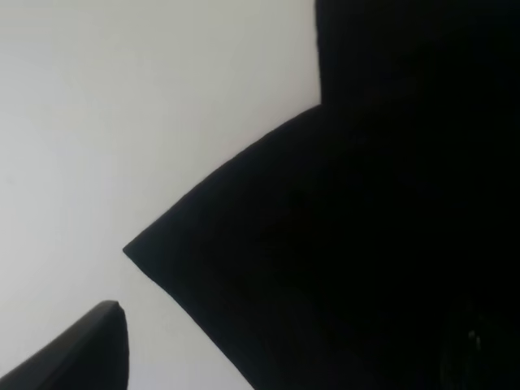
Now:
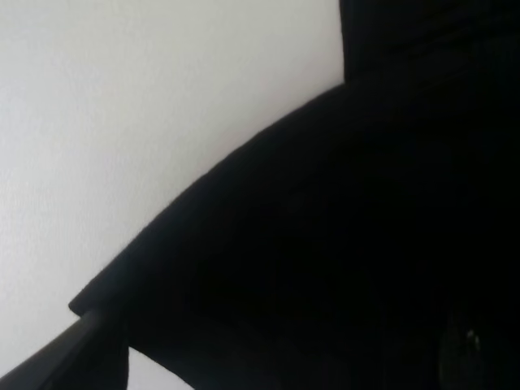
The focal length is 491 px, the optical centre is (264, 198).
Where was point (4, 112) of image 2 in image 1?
[87, 133]
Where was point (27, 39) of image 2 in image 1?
[108, 87]
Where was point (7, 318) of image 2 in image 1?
[63, 283]
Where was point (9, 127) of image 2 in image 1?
[88, 144]
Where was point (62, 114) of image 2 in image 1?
[124, 136]
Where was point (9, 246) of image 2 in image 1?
[73, 228]
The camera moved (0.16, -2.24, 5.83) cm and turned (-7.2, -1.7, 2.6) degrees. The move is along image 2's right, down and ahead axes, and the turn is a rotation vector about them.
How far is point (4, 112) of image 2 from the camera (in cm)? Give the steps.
Same point in image 1: (87, 133)
Lens distortion: small
With the camera's turn undone = (87, 133) rotated by (7.2, 1.7, -2.6) degrees = (95, 78)
Disparity in x = 95 - 4 = 91 px
Pixels from centre = 95 - 264 = -169 px
Depth = (focal length * move right - pixels from centre * move ahead) / disparity = (491 * 0.16 - (-169) * 5.83) / 91 = (78.56 - (-985.27)) / 91 = 1063.83 / 91 = 11.7 cm
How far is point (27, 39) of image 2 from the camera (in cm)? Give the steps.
Same point in image 1: (108, 87)
Lens distortion: small
With the camera's turn undone = (108, 87) rotated by (7.2, 1.7, -2.6) degrees = (112, 28)
Disparity in x = 112 - 27 = 85 px
Pixels from centre = 112 - 264 = -152 px
Depth = (focal length * move right - pixels from centre * move ahead) / disparity = (491 * 0.16 - (-152) * 5.83) / 85 = (78.56 - (-886.16)) / 85 = 964.72 / 85 = 11.3 cm
